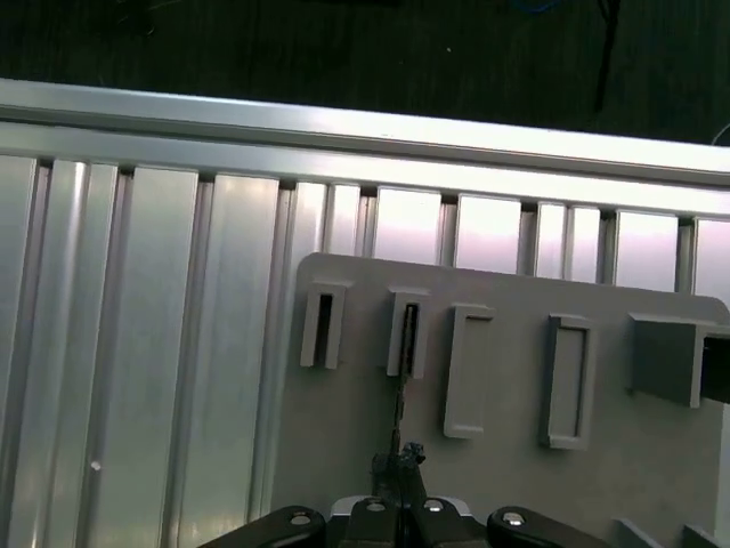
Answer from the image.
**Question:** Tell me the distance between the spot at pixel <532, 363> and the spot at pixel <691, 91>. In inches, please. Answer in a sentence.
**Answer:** The spot at pixel <691, 91> lies at a distance from the spot at pixel <532, 363> of about 48.3 inches.

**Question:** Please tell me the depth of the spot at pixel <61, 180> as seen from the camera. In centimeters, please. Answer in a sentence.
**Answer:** The camera sees the spot at pixel <61, 180> at a depth of 21.6 centimeters.

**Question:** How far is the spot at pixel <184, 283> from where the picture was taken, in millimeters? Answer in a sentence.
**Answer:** The spot at pixel <184, 283> appears at a camera distance of 216 millimeters.

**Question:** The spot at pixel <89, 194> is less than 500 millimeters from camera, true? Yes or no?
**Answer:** Yes.

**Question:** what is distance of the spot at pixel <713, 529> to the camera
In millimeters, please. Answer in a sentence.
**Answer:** Relative to the camera, the spot at pixel <713, 529> sits at a depth of 210 millimeters.

